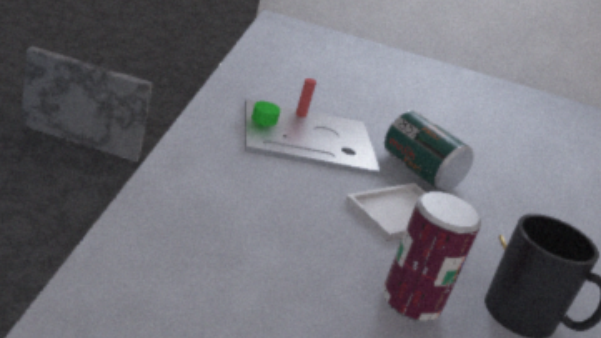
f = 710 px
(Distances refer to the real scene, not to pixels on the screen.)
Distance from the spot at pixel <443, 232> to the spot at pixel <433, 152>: 30 cm
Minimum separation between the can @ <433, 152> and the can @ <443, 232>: 21 cm
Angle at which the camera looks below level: 29 degrees
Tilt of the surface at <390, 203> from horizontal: 1 degree
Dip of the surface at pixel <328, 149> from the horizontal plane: 1 degree
